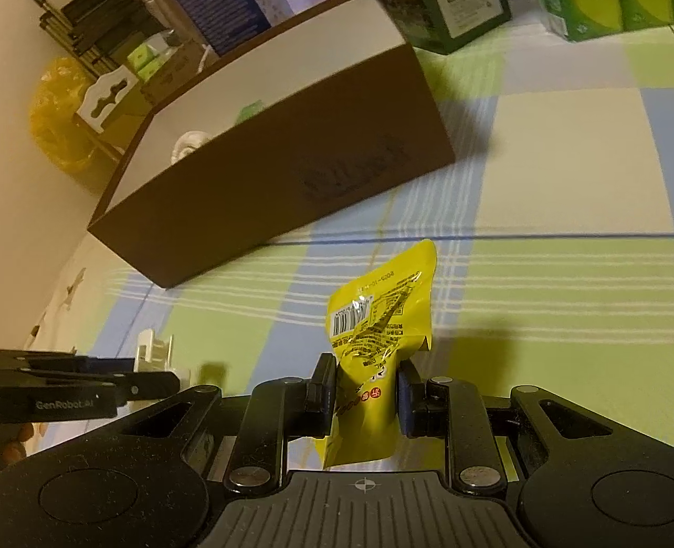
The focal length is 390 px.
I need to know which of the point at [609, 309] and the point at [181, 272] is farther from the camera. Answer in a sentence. Of the point at [609, 309] and the point at [181, 272], the one sitting further away is the point at [181, 272].
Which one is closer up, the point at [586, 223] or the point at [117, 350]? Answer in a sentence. Of the point at [586, 223] and the point at [117, 350], the camera is closer to the point at [586, 223].
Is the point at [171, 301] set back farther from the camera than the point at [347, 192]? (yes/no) Yes.
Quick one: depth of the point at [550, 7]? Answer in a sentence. The camera sees the point at [550, 7] at a depth of 31.6 centimeters.
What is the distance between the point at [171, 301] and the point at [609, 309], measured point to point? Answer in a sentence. The distance of the point at [171, 301] from the point at [609, 309] is about 39.5 centimeters.
